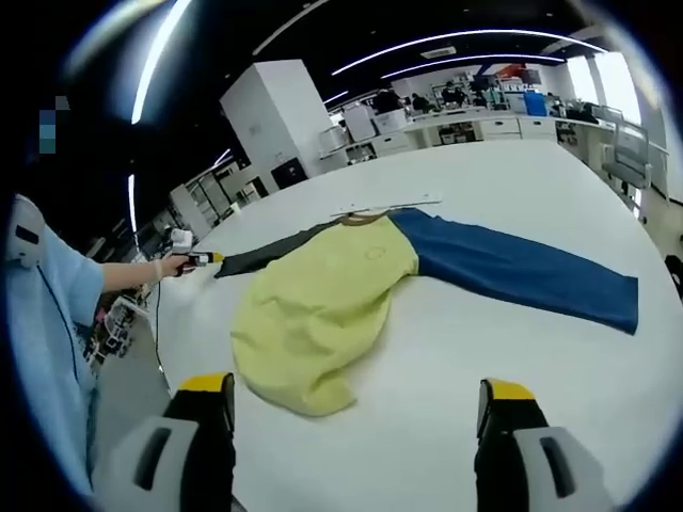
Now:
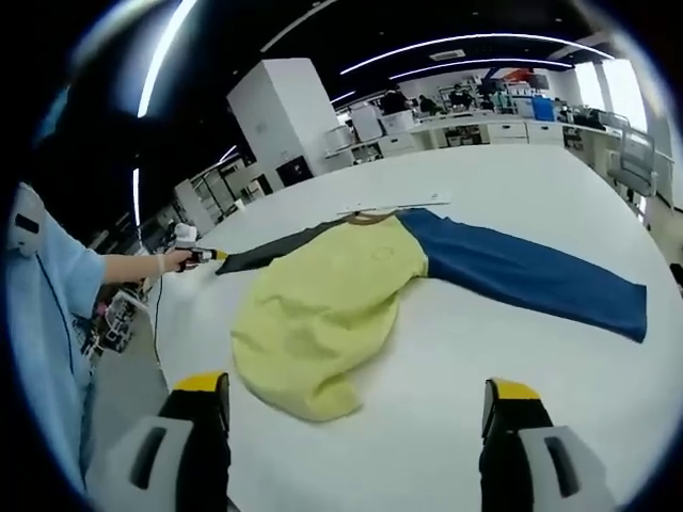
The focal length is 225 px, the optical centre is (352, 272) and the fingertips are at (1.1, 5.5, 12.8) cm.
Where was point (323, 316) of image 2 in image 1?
[318, 315]
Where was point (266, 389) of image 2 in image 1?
[265, 387]
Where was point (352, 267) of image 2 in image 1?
[346, 267]
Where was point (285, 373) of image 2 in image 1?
[283, 371]
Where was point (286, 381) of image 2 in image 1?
[285, 378]
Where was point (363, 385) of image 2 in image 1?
[357, 380]
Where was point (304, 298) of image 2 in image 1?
[300, 298]
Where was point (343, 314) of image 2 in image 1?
[337, 312]
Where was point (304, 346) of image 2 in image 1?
[301, 344]
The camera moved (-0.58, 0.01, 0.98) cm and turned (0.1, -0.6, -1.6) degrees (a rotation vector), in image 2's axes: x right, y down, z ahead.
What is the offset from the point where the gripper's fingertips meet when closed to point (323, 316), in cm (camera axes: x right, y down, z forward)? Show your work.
Match in image 1: (318, 315)
Lens distortion: small
With the camera's turn undone = (318, 315) rotated by (-0.1, 0.6, 1.6) degrees = (319, 314)
Disparity in x = 319 - 323 = -4 px, too small to triangulate
Depth by eye ~ 25.8 cm
Right of the camera = (x - centre x) * depth / focal length = (323 - 352) * 25.8 / 225 = -3.3 cm
Down from the camera = (y - centre y) * depth / focal length = (316 - 272) * 25.8 / 225 = 5.0 cm
From the fingertips = (right, down, depth) - fingertips = (-3.3, 5.0, 25.8) - (1.1, 5.5, 12.8) = (-4.4, -0.5, 13.0) cm
Would the fingertips close on that exact spot? no
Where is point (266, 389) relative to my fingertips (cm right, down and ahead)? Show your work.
Match in image 1: (265, 387)
Lens distortion: too large to triangulate
Depth by eye ~ 21.1 cm
Right of the camera ~ -9.5 cm
Down from the camera ~ 12.9 cm
From the fingertips = (right, down, depth) - fingertips = (-9.5, 12.9, 21.1) - (1.1, 5.5, 12.8) = (-10.6, 7.4, 8.3) cm
Would the fingertips close on that exact spot? no
